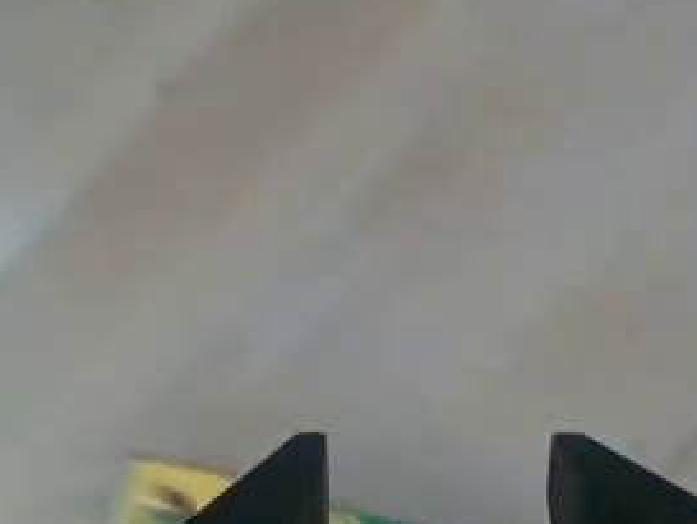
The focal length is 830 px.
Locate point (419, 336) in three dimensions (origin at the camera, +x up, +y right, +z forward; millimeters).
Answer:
(-20, 19, 217)

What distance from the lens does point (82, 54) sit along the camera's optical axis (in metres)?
0.28

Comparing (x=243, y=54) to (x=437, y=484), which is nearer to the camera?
(x=437, y=484)

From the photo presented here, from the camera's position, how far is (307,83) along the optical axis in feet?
0.83

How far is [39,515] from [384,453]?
10.2cm

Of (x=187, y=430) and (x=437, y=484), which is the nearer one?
(x=437, y=484)

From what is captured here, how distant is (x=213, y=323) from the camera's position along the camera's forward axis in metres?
0.24

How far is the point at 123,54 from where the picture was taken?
276 millimetres

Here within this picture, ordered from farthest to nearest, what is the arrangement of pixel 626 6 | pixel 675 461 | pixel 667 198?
pixel 626 6, pixel 667 198, pixel 675 461

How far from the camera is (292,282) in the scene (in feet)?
0.76

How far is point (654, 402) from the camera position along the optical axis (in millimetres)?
195

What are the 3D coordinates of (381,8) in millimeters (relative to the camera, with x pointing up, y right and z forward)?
(75, 10, 253)

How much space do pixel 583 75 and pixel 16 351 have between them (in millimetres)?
184

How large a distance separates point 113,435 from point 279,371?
0.172ft

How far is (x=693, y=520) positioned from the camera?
76mm

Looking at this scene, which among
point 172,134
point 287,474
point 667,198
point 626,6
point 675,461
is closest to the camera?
point 287,474

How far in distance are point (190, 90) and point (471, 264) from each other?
107 mm

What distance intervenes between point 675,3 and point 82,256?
18.5cm

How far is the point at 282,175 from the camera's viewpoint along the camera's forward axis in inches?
9.64

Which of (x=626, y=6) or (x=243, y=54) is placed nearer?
(x=626, y=6)

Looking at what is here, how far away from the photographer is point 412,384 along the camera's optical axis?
21.4 centimetres

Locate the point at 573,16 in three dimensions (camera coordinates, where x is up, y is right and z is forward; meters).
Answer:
(0.068, 0.063, 0.234)

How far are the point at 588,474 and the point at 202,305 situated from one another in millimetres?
165
